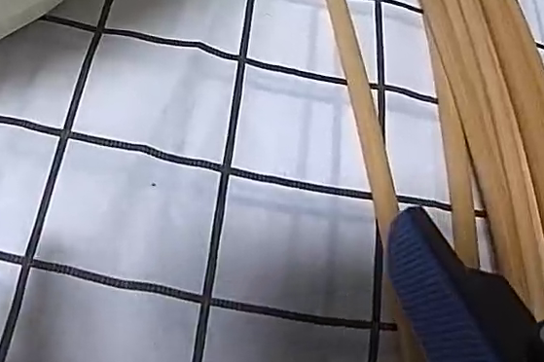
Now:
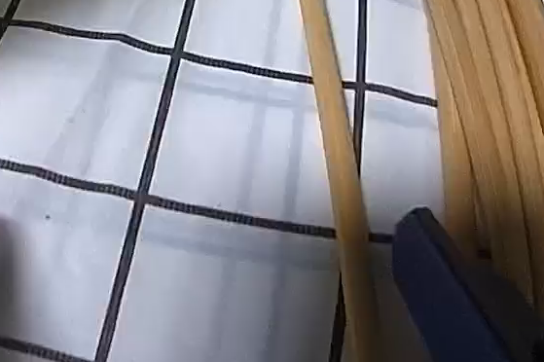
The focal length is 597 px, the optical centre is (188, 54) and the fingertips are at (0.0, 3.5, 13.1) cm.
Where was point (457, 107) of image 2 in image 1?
[456, 110]
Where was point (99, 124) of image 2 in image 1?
[188, 113]
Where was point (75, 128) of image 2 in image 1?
[168, 117]
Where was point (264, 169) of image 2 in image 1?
[315, 148]
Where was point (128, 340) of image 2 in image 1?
[225, 276]
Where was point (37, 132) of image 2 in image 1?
[138, 119]
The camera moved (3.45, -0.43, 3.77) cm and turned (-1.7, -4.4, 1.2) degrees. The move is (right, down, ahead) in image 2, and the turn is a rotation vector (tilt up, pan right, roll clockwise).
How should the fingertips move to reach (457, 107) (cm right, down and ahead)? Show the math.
Match in image 1: (456, 110)
Lens distortion: too large to triangulate
Depth ≈ 14.3 cm
Right of the camera ≈ 7.0 cm
Down from the camera ≈ 1.4 cm
From the fingertips = (right, down, depth) - fingertips = (7.0, 1.4, 14.3) - (0.0, 3.5, 13.1) = (7.0, -2.1, 1.2) cm
Is that point where the fingertips would close? no
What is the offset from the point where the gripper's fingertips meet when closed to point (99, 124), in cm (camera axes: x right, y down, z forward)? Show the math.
Match in image 1: (188, 113)
Lens distortion: small
Corrected for the turn = (188, 113) rotated by (1.7, 4.4, -1.2) degrees = (235, 95)
Parallax in x = 235 - 99 = 136 px
Pixels from centre = 235 - 188 = 47 px
Depth = (focal length * move right - pixels from centre * move ahead) / parallax = (597 * 3.45 - 47 * 3.77) / 136 = (2059.65 - 177.19) / 136 = 1882.46 / 136 = 13.8 cm
Right of the camera = (x - centre x) * depth / focal length = (99 - 188) * 13.8 / 597 = -2.1 cm
Down from the camera = (y - centre y) * depth / focal length = (124 - 54) * 13.8 / 597 = 1.6 cm
From the fingertips = (right, down, depth) - fingertips = (-2.1, 1.6, 13.8) - (0.0, 3.5, 13.1) = (-2.1, -1.9, 0.7) cm
Is that point where the fingertips would close? maybe
